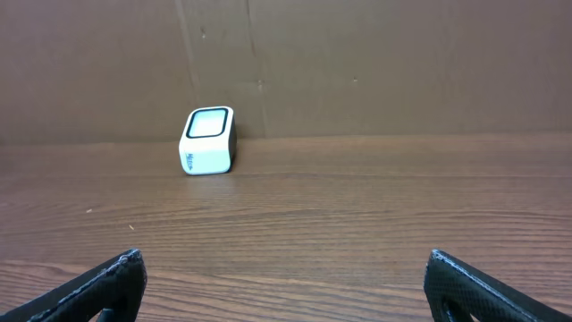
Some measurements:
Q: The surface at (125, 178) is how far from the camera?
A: 543mm
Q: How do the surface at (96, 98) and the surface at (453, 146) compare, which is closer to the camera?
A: the surface at (453, 146)
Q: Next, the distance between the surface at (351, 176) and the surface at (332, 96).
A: 192mm
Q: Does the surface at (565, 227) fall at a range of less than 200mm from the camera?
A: no
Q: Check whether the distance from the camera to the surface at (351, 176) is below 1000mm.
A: yes
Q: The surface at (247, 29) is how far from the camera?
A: 554mm
